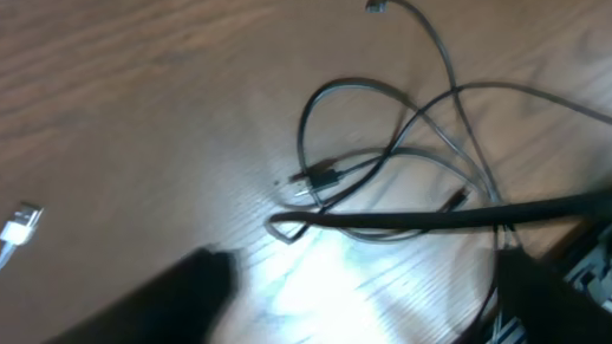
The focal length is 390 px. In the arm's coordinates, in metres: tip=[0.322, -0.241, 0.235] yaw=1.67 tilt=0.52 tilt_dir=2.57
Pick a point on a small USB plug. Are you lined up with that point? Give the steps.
Small USB plug: at (18, 232)
Spot straight below the gripper: (265, 155)
Offset right in the picture ~ -0.172 m
Offset up in the picture ~ -0.050 m
Picture right, in the arm's axes = (cos(yaw), sin(yaw)) = (cos(1.67), sin(1.67)) = (-0.099, 0.995)
Picture up, in the arm's axes = (-sin(yaw), cos(yaw)) = (-0.995, -0.099)
Move = offset right * picture right + offset up * picture up = -0.172 * (-0.099, 0.995) + (-0.050) * (-0.995, -0.099) = (0.067, -0.166) m
Goal = tip + move = (0.322, -0.241) + (0.067, -0.166) = (0.389, -0.407) m
Distance to move = sqrt(0.067**2 + (-0.166)**2) = 0.179 m
Lined up (within 0.02 m)? 0.179 >= 0.02, so no
